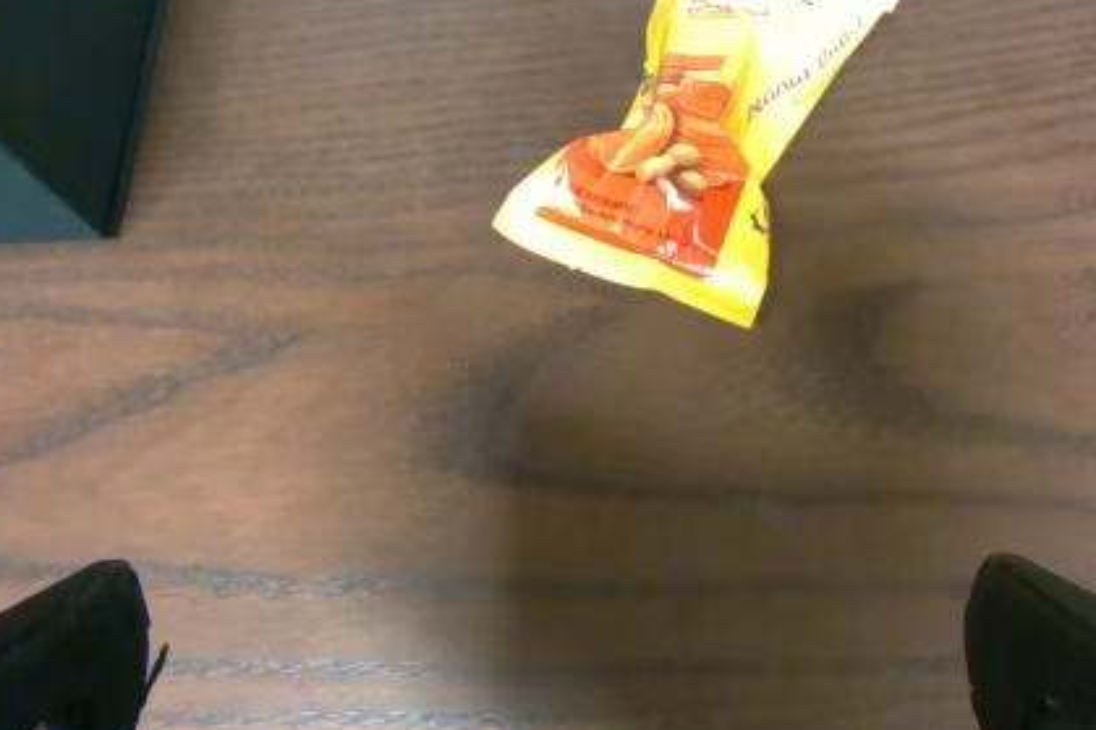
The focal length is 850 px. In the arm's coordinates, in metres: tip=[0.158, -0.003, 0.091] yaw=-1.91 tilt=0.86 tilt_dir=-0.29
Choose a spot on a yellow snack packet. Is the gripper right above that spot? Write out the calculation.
Yellow snack packet: at (642, 202)
Going straight down, the gripper lands at: (567, 661)
Offset right in the image ≈ 0.019 m
Offset up in the image ≈ 0.097 m
Image right, in the arm's axes = (cos(yaw), sin(yaw)) = (cos(-1.91), sin(-1.91)) = (-0.333, -0.943)
Image up, in the arm's axes = (-sin(yaw), cos(yaw)) = (0.943, -0.333)
Move = offset right · image right + offset up · image up = 0.019 · (-0.333, -0.943) + 0.097 · (0.943, -0.333) = (0.085, -0.050) m
Goal = tip + move = (0.158, -0.003) + (0.085, -0.050) = (0.243, -0.053) m
Length of the move = √(0.085² + (-0.050)²) = 0.099 m
Lined up (within 0.02 m)? 0.099 ≥ 0.02, so no
